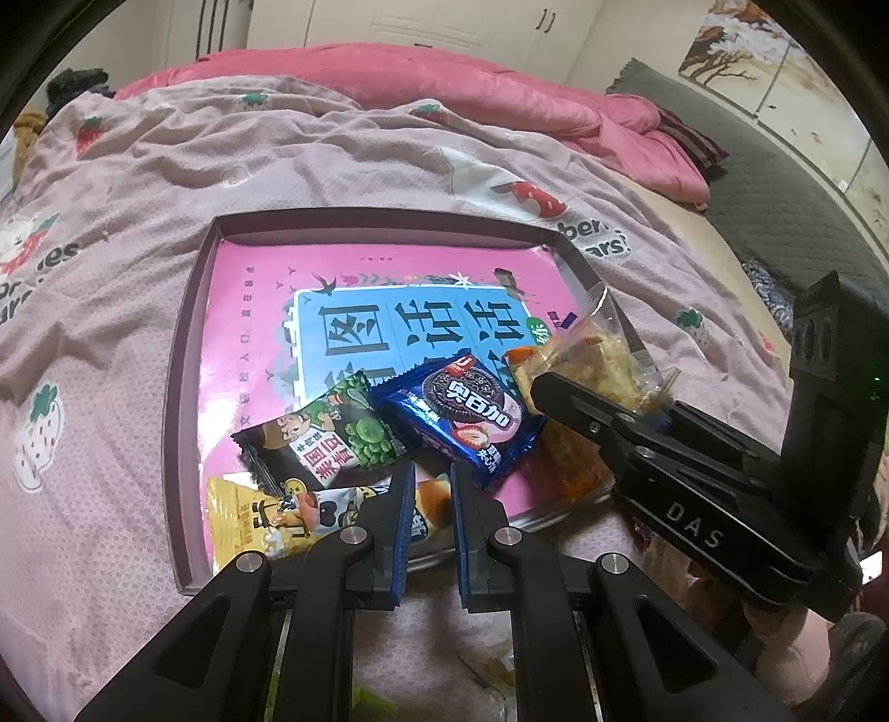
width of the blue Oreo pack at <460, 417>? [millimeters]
about 68 mm
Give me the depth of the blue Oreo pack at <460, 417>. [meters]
about 0.156 m
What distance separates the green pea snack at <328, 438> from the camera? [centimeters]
about 13.9 cm
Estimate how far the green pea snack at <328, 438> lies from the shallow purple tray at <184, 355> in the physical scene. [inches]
about 3.5 in
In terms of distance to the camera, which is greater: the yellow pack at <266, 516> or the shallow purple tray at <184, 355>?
the shallow purple tray
